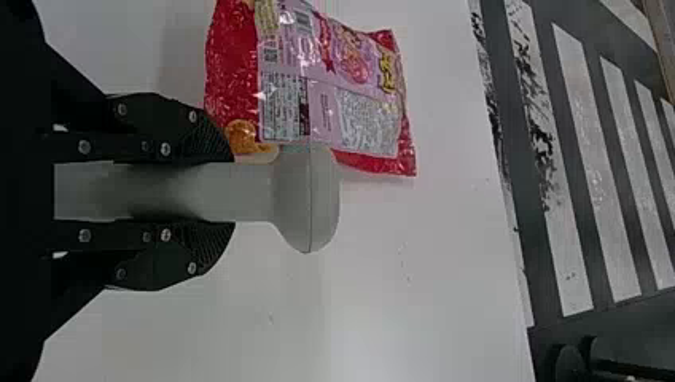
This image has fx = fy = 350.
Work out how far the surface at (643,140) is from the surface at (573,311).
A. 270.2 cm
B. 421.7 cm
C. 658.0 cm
A
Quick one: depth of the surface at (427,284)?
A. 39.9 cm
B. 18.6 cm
A
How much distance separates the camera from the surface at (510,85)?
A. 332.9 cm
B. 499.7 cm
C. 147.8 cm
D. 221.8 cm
D
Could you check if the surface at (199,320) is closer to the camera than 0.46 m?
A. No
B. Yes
B
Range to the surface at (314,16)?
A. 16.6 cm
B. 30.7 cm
B
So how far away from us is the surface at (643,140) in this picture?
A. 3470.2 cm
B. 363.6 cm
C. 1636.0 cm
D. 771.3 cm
B
